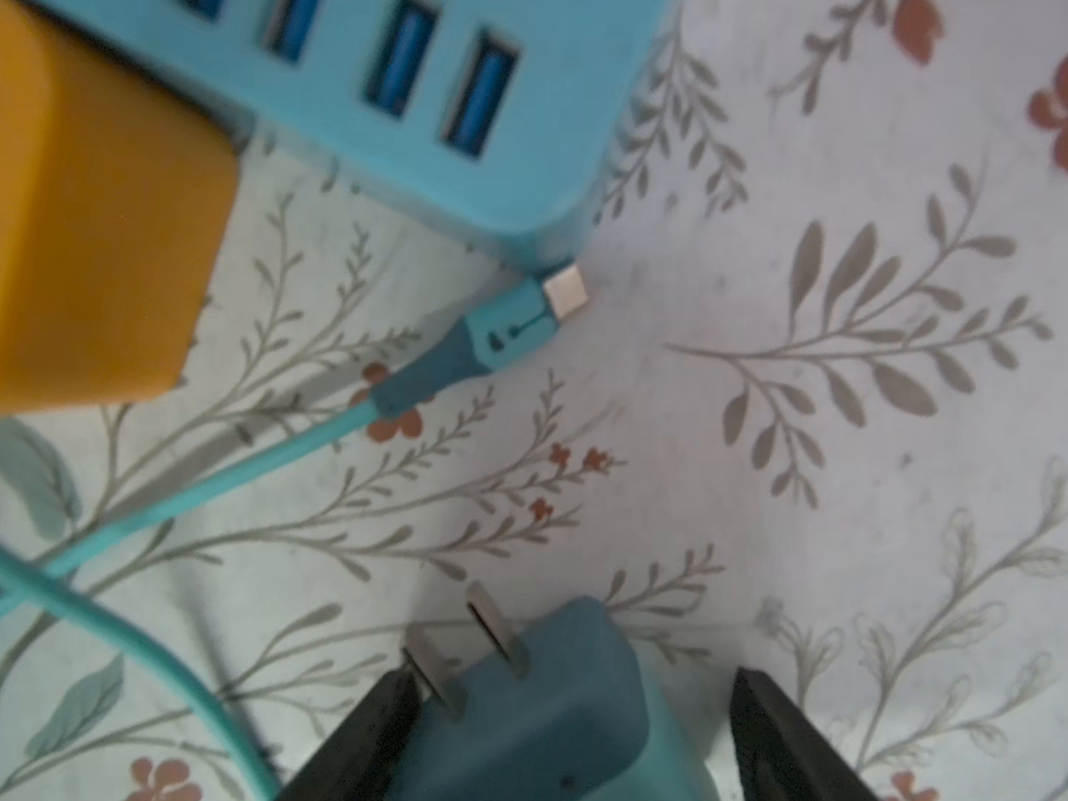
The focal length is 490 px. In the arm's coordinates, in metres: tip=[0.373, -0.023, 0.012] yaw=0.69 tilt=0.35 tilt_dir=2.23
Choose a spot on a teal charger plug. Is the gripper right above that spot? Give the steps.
Teal charger plug: at (549, 759)
Spot straight below the gripper: (579, 702)
Offset right in the image ≈ -0.004 m
Offset up in the image ≈ 0.007 m (measured parallel to the ground, though from here the point appears below the landing spot)
Image right, in the arm's axes = (cos(yaw), sin(yaw)) = (cos(0.69), sin(0.69)) = (0.771, 0.637)
Image up, in the arm's axes = (-sin(yaw), cos(yaw)) = (-0.637, 0.771)
Move = offset right × image right + offset up × image up = -0.004 × (0.771, 0.637) + 0.007 × (-0.637, 0.771) = (-0.008, 0.003) m
Goal = tip + move = (0.373, -0.023) + (-0.008, 0.003) = (0.365, -0.020) m
Distance to move = √((-0.008)² + 0.003²) = 0.009 m
Lined up (within 0.02 m)? 0.009 < 0.02, so yes
